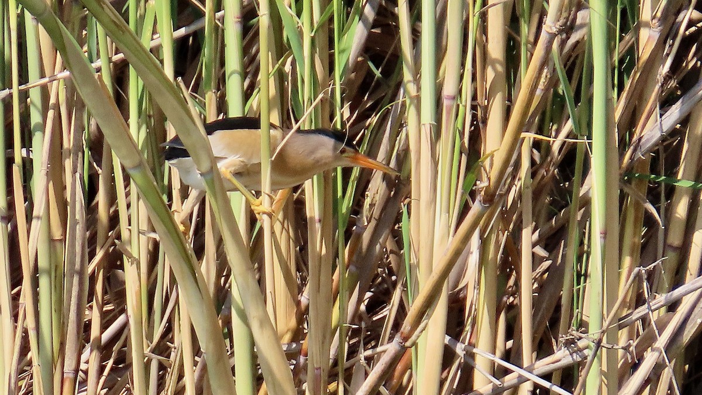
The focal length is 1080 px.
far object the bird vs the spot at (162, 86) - the bird
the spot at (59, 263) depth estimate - 4.3 feet
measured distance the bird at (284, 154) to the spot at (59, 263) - 1.0 feet
